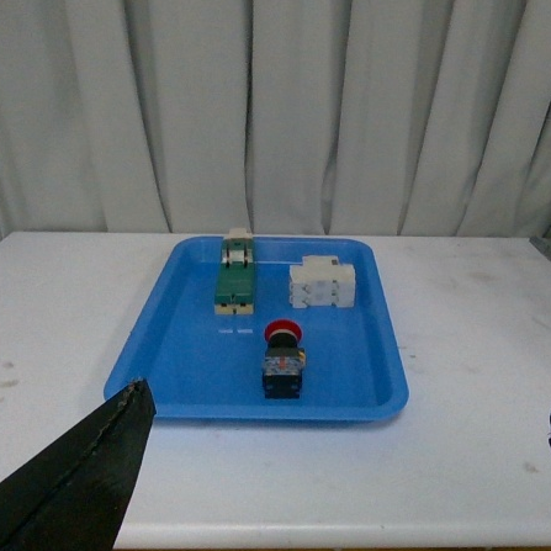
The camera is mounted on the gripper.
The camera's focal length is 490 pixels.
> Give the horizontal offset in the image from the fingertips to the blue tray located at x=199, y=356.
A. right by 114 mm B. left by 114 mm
B.
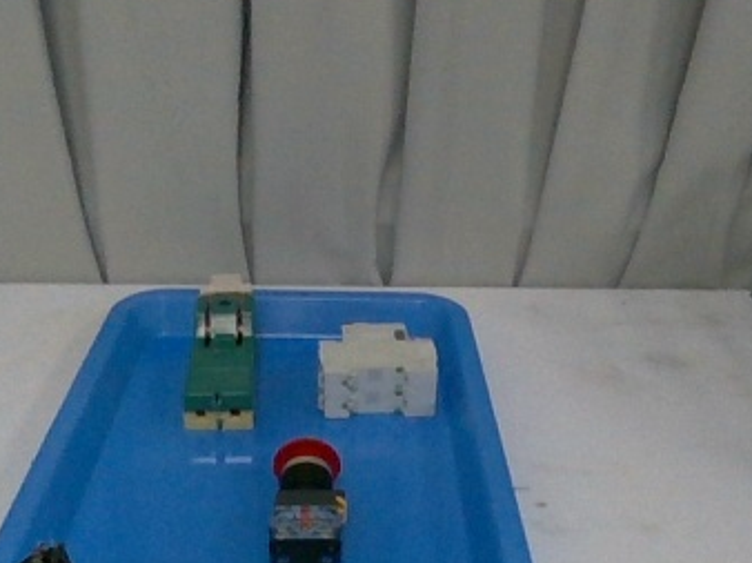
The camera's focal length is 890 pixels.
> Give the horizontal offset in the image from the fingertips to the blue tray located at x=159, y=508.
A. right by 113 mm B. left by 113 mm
B.
